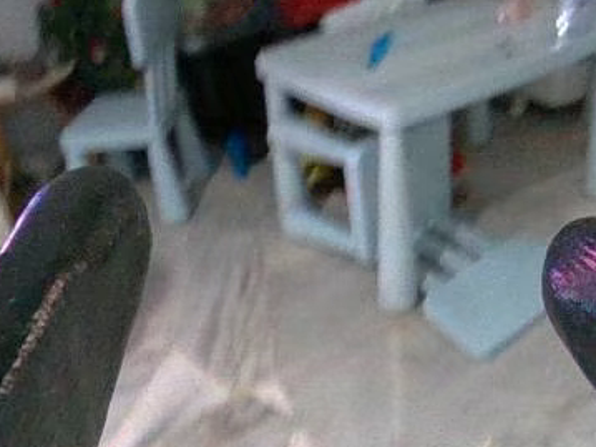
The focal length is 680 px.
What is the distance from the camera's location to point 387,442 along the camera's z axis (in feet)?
3.84

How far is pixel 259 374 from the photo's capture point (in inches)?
52.75

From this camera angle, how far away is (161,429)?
1259mm

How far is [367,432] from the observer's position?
1.19 meters

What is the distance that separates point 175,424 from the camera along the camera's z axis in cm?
126.2

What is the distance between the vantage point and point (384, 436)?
3.872 feet

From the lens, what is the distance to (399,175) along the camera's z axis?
130.2 centimetres

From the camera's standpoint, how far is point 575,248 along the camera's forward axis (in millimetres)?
96
